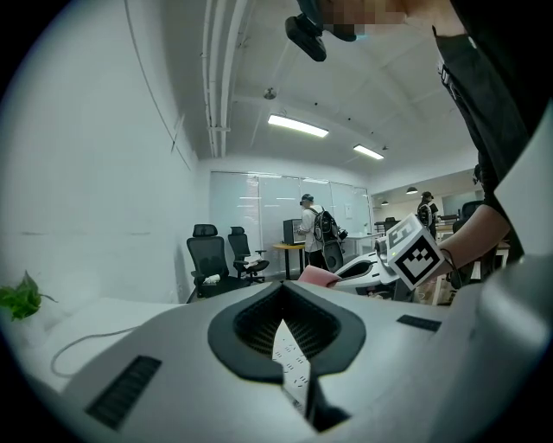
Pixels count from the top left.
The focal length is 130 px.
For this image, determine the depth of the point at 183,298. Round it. 1.4 m.
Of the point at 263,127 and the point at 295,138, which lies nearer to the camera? The point at 263,127.
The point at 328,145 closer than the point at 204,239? No.
